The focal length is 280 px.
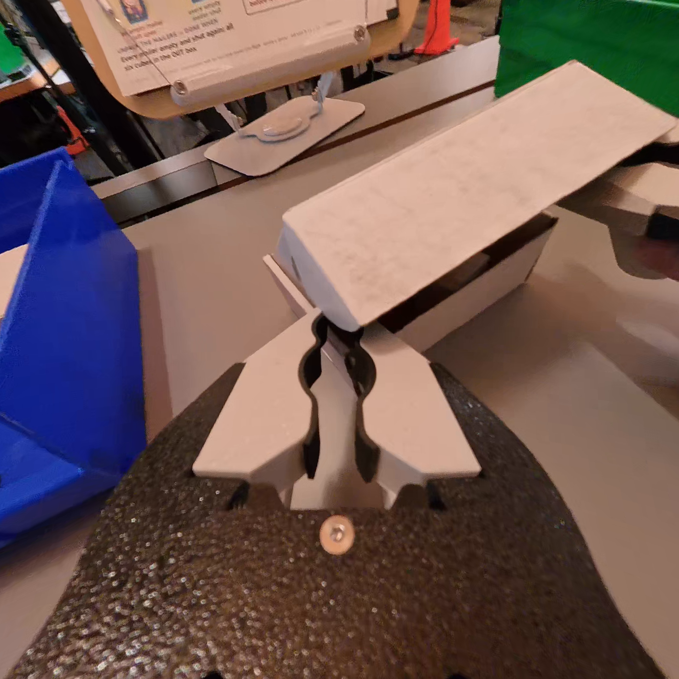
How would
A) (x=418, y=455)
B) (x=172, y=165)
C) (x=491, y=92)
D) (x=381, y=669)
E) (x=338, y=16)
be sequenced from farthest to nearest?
1. (x=172, y=165)
2. (x=491, y=92)
3. (x=338, y=16)
4. (x=418, y=455)
5. (x=381, y=669)

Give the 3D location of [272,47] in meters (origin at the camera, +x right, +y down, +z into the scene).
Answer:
(-0.069, -0.299, 0.292)

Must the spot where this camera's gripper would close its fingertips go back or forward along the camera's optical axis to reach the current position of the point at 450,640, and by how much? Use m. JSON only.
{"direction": "back", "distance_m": 0.113}

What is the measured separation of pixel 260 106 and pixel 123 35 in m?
1.865

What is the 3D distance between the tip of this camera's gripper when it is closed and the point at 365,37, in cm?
32.6

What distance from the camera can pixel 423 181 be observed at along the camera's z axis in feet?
0.348

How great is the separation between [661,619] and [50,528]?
31.4 cm

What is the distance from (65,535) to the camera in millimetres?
172

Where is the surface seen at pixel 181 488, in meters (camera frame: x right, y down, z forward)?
(-0.034, 0.032, 0.061)

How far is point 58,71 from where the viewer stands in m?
1.166

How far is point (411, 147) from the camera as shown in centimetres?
11.2

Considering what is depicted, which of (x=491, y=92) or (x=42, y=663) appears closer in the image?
(x=42, y=663)

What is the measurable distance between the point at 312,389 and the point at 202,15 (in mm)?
376

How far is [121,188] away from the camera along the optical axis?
440 millimetres

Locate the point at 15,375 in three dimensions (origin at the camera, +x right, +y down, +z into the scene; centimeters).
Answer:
(-13.9, 1.5, 12.2)

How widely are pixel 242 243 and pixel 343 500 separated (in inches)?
10.41

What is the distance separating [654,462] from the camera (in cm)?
14.2

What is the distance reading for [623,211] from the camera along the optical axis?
119 mm

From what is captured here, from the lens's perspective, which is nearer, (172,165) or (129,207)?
(129,207)

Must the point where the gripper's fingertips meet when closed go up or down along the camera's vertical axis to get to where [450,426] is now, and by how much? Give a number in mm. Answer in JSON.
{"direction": "down", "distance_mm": 37}

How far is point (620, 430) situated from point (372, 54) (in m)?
0.413

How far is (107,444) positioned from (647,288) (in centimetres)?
35.3

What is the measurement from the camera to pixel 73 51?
0.495 metres

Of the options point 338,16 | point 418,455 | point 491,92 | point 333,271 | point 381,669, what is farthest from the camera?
point 491,92

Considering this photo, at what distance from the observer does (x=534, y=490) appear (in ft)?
0.199

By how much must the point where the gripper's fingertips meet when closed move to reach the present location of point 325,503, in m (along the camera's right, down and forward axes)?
(-0.008, 0.105, 0.005)

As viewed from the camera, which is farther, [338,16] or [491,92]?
[491,92]
